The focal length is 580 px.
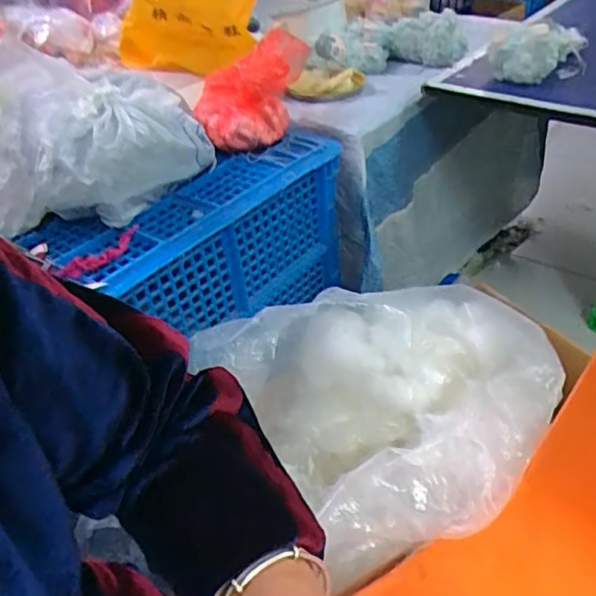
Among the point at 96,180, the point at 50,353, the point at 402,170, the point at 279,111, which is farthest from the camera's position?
the point at 402,170

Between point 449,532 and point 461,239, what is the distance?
88.4cm

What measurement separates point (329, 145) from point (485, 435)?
423mm

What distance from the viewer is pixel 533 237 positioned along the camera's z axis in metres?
1.524

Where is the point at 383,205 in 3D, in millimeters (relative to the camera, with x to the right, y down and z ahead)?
(131, -143, 900)

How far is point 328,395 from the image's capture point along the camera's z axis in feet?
2.433

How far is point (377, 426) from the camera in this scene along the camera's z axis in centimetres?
69.2

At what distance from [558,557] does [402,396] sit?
9.35 inches

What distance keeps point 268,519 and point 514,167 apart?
0.998 m

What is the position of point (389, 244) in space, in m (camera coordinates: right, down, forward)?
(0.148, -0.087, 0.946)

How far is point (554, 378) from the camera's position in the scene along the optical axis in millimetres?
597

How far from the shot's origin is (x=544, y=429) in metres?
0.568

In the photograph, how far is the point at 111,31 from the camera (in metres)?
1.038

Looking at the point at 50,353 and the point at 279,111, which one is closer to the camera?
the point at 50,353

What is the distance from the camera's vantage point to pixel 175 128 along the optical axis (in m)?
0.656

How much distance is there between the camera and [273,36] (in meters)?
0.807

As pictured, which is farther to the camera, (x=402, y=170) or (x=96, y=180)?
(x=402, y=170)

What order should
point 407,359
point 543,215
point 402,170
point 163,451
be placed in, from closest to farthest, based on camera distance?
point 163,451 < point 407,359 < point 402,170 < point 543,215

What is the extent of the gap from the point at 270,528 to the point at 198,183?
50.4cm

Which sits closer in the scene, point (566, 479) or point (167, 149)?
point (566, 479)

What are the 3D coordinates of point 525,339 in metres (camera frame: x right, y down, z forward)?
(0.266, 0.049, 0.683)

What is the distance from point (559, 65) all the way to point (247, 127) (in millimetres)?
478

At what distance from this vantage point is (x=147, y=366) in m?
0.347
